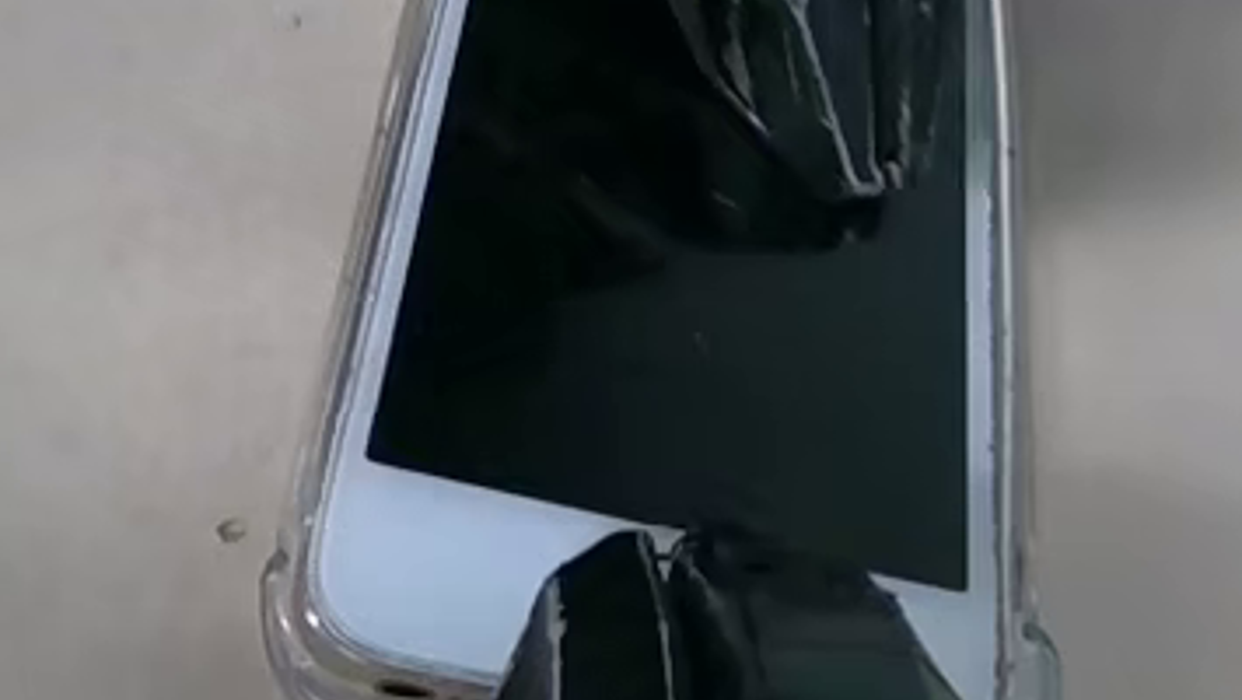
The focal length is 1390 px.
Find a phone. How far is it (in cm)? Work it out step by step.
Pixel: (565, 365)
Edges: (352, 259), (1017, 247)
Span in the image = √((1017 − 352)² + (259 − 247)²) = 665 px
Actual span ≈ 5.8 cm
Depth = focal length × actual span / span in the image = 1390 × 5.8 / 665 = 12.1 cm
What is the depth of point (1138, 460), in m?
0.12
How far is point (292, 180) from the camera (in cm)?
12.2
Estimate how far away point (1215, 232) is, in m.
0.13
